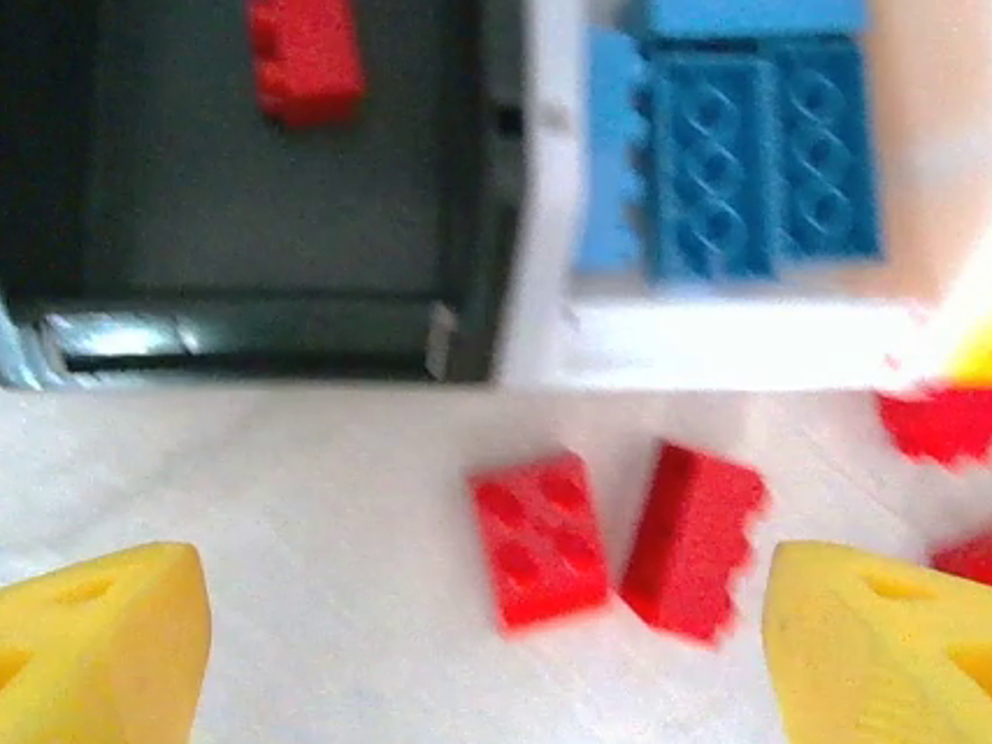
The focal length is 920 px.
Q: If the red studded plastic brick at x=535, y=519 were in the middle of the frame, which direction, right or left, would the camera turn to put the curved glossy red plastic brick at x=303, y=38 there instead?
A: Left
Q: If you extend the line from the red studded plastic brick at x=535, y=519 through the curved glossy red plastic brick at x=303, y=38 beyond the curved glossy red plastic brick at x=303, y=38, does it keep heading left or right horizontally?
A: Left
